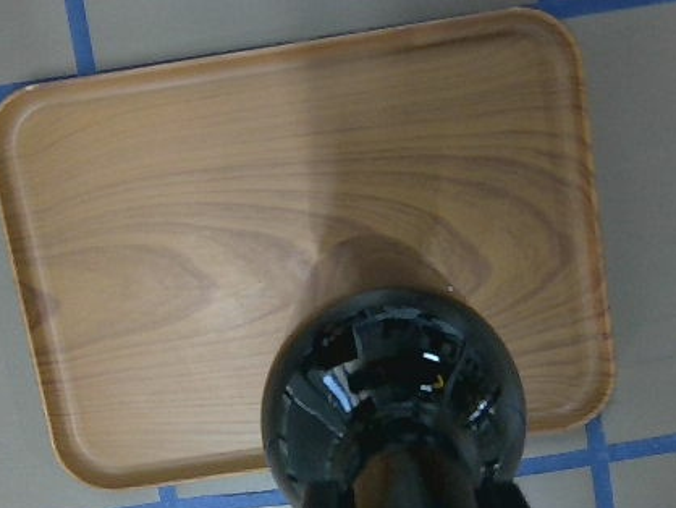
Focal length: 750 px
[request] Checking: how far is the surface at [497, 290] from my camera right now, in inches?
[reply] 15.8in.
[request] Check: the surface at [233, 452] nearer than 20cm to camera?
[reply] Nope.
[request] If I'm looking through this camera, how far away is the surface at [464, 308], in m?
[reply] 0.207m.
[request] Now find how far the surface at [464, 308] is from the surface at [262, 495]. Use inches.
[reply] 10.4in.
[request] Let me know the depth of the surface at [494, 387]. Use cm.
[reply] 19.8cm.
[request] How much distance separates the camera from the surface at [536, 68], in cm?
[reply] 38.4cm.
